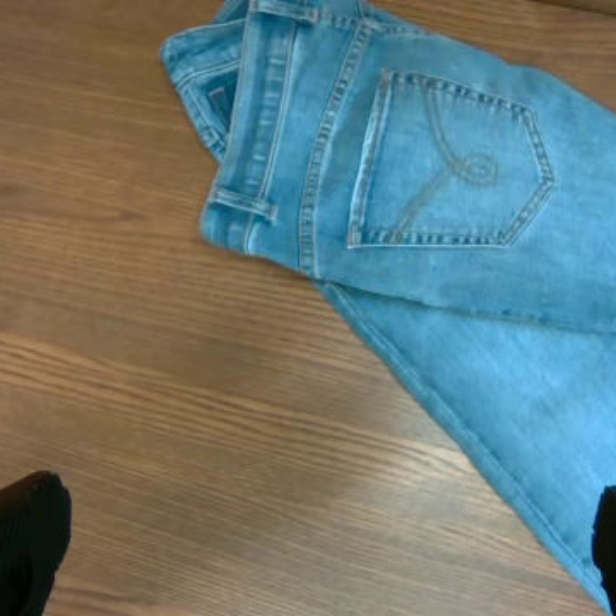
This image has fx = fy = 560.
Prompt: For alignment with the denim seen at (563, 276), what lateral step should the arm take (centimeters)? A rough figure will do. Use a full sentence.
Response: Centering the tool tip on the denim seen at (563, 276) calls for a sideways translation of 17 cm to the right.

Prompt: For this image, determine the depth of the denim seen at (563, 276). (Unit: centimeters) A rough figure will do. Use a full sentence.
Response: In camera coordinates, the denim seen at (563, 276) has a depth of 41 cm.

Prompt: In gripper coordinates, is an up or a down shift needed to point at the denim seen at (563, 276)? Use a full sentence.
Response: In the tool frame, pointing straight at the denim seen at (563, 276) requires the gripper to move down.

